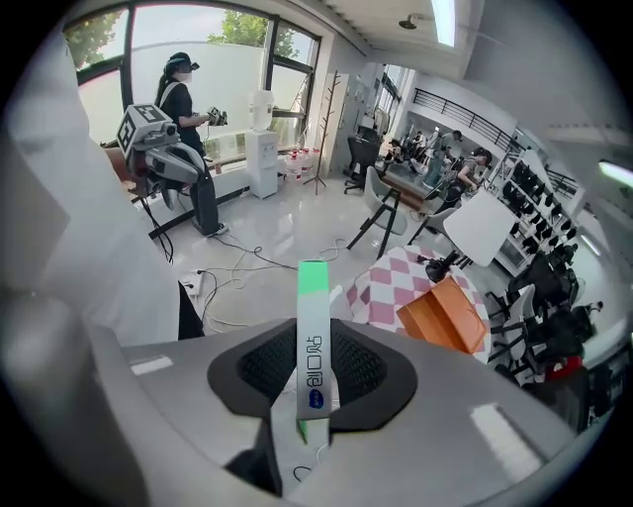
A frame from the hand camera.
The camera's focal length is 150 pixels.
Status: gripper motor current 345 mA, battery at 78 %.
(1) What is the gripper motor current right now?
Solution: The gripper motor current is 345 mA.
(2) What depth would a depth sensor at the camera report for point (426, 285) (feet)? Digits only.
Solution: 1.6
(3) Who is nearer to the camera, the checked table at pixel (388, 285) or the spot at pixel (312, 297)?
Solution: spot at pixel (312, 297)
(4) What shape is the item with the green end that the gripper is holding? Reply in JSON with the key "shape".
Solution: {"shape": "long rectangular box"}
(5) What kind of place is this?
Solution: A bright indoor workspace or lab
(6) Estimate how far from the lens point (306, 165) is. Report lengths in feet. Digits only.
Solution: 7.9
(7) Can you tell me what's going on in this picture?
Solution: A gripper holds a slim box in a bright room with large windows, chairs, cables on the floor and several people in the background.
